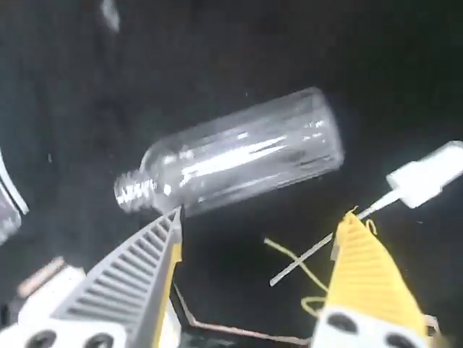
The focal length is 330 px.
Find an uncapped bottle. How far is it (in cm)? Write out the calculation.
Position in the image: (239, 152)
Opposite edges: (116, 197), (336, 124)
Span in pixels = √((336 − 116)² + (197 − 124)²) = 232 px
Actual span ≈ 13.8 cm
Depth = focal length × actual span / span in pixels = 330 × 13.8 / 232 = 19.6 cm
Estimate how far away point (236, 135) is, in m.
0.186
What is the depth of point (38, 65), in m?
0.169
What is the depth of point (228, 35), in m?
0.167
